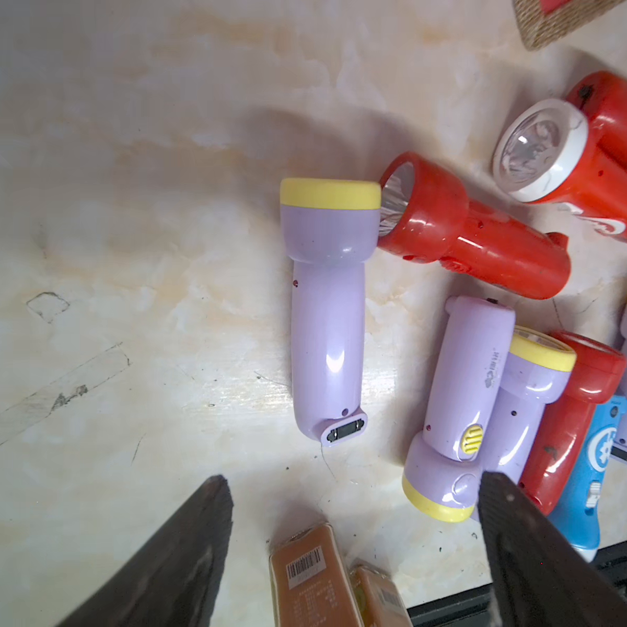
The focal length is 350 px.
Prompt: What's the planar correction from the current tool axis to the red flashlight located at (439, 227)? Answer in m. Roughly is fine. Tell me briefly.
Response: Shift 0.04 meters to the right and 0.04 meters up.

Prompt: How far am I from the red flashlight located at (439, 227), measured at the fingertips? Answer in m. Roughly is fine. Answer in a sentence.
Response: Measured from the fingertips, the red flashlight located at (439, 227) is 0.11 meters away.

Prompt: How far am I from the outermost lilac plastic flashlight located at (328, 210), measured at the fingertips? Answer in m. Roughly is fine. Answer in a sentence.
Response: Measured from the fingertips, the outermost lilac plastic flashlight located at (328, 210) is 0.10 meters away.

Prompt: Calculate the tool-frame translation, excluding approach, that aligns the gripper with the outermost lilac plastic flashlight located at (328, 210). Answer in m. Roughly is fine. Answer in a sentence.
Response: Move the gripper 0.01 meters to the left and 0.05 meters up.

